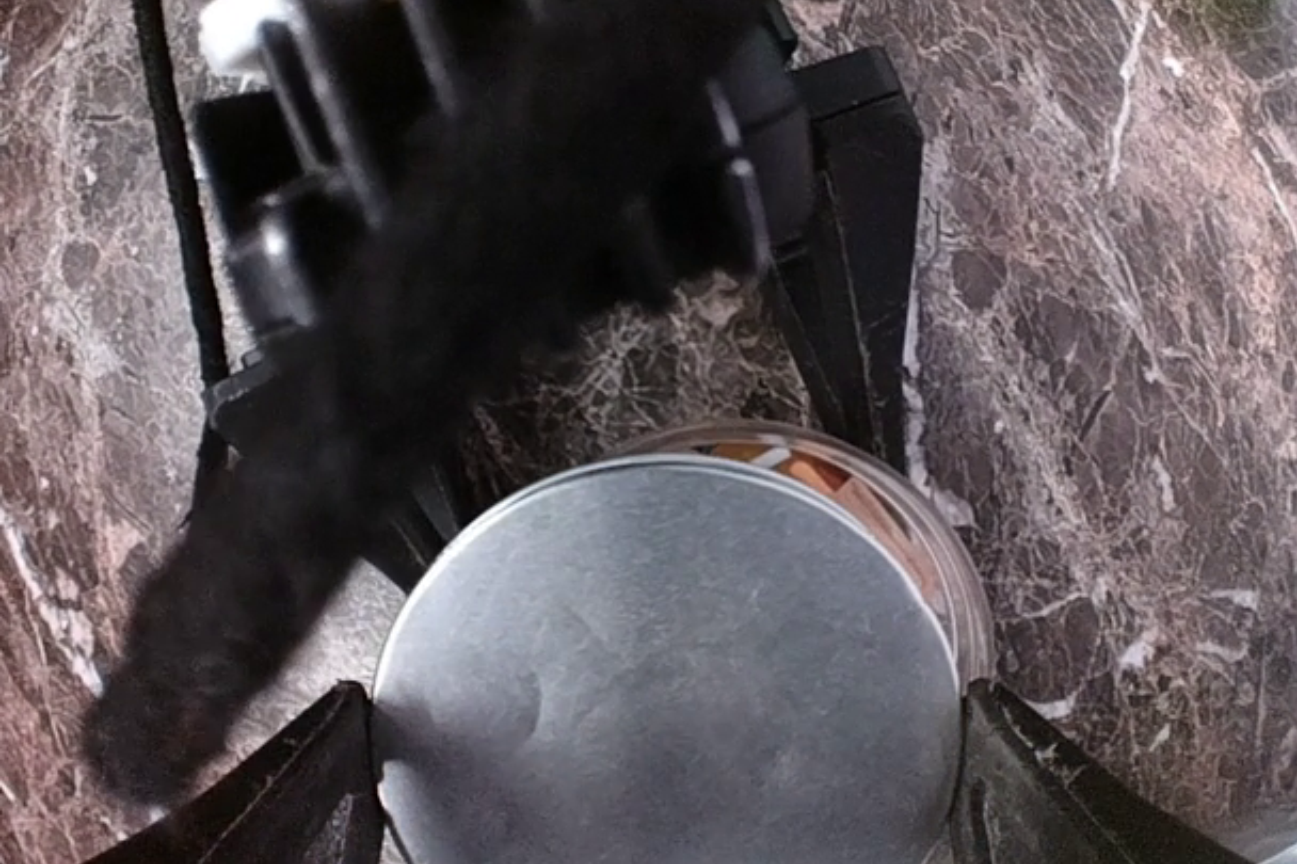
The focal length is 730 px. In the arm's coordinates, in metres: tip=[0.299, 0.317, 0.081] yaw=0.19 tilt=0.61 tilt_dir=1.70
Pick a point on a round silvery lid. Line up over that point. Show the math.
Round silvery lid: pixel (666, 666)
Spot straight below the gripper: (665, 731)
Gap right in the picture ≈ 0.000 m
Gap up in the picture ≈ 0.012 m
Picture right, in the arm's axes = (cos(yaw), sin(yaw)) = (cos(0.19), sin(0.19)) = (0.982, 0.189)
Picture up, in the arm's axes = (-sin(yaw), cos(yaw)) = (-0.189, 0.982)
Move = gap right × picture right + gap up × picture up = 0.000 × (0.982, 0.189) + 0.012 × (-0.189, 0.982) = (-0.002, 0.012) m
Target = tip + move = (0.299, 0.317) + (-0.002, 0.012) = (0.297, 0.329) m
Length of the move = √((-0.002)² + 0.012²) = 0.012 m
Lined up before moving (within 0.02 m)? 0.012 < 0.02, so yes
